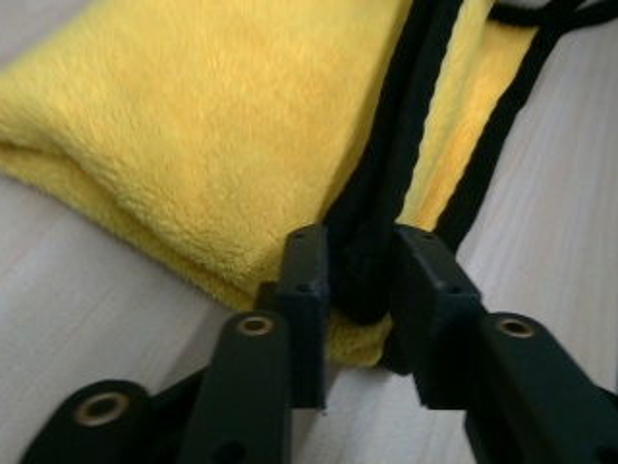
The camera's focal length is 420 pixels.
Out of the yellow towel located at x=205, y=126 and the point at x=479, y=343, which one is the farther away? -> yellow towel located at x=205, y=126
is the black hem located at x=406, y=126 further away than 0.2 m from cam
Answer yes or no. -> no
